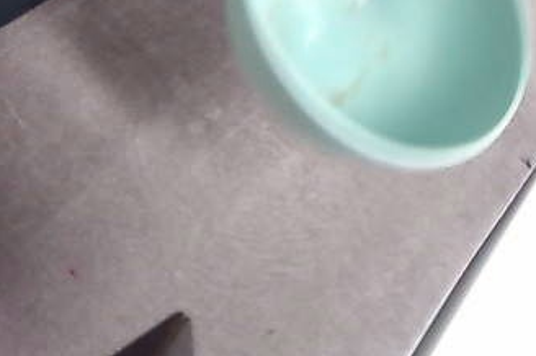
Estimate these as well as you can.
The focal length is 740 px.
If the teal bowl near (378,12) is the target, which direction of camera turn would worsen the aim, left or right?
Left
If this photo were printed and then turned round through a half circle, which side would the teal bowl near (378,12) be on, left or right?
Left
